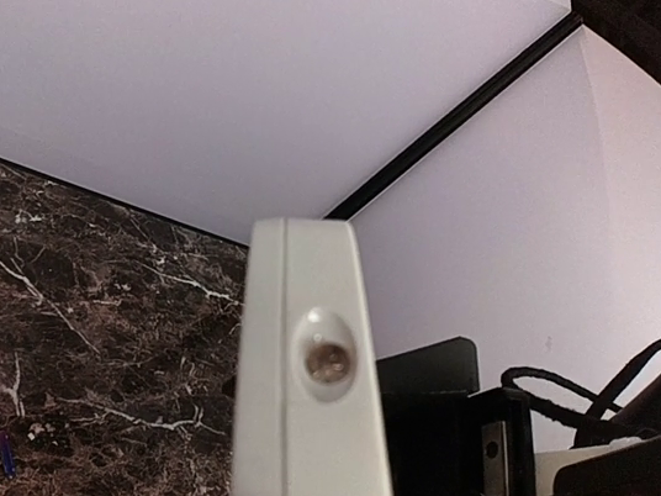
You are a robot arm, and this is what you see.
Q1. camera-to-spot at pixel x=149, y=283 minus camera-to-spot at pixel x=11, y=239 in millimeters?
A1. 172 mm, approximately.

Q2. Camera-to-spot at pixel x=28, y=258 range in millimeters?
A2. Approximately 416 mm.

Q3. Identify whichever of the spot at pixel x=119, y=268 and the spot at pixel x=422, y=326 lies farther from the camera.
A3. My answer is the spot at pixel x=422, y=326.

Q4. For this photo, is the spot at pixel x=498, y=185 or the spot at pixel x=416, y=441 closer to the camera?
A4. The spot at pixel x=416, y=441 is in front.

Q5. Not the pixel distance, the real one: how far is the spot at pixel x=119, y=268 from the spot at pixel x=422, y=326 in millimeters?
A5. About 601 mm.

